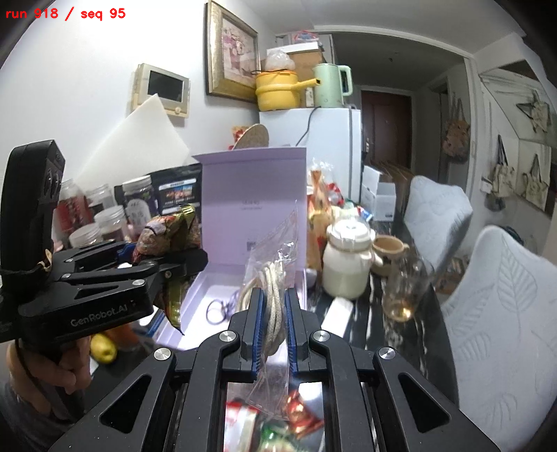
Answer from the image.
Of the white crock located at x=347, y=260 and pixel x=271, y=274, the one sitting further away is the white crock located at x=347, y=260.
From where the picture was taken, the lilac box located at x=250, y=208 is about 0.429 m away.
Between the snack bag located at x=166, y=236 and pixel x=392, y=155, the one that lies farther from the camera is pixel x=392, y=155.
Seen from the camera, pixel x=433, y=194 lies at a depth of 0.605 m.
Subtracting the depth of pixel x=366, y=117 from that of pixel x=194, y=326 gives -2.675 m.
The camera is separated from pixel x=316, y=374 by 0.063 m.
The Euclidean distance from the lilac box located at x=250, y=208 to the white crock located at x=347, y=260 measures 0.214 m.
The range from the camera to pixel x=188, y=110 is 0.598 m.
